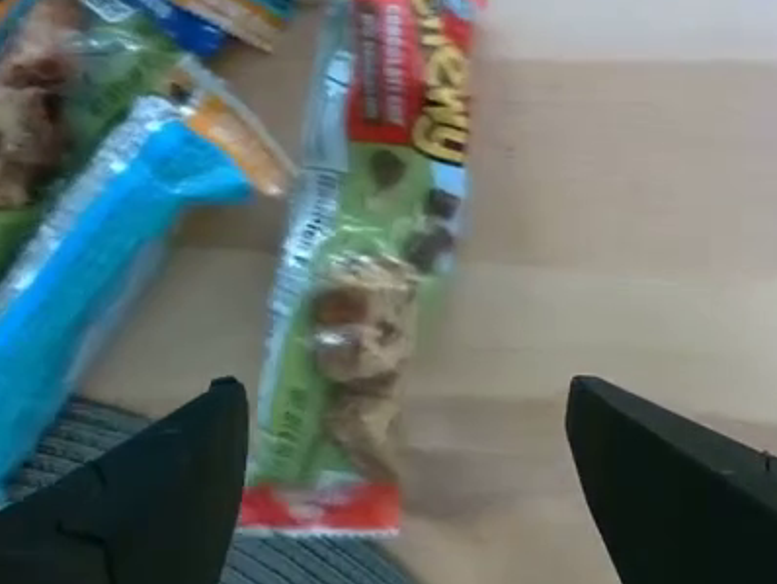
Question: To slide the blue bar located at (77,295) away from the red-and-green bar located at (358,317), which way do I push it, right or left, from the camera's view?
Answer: Left.

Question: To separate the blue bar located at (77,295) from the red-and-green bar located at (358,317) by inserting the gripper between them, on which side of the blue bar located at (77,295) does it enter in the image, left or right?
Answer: Right.

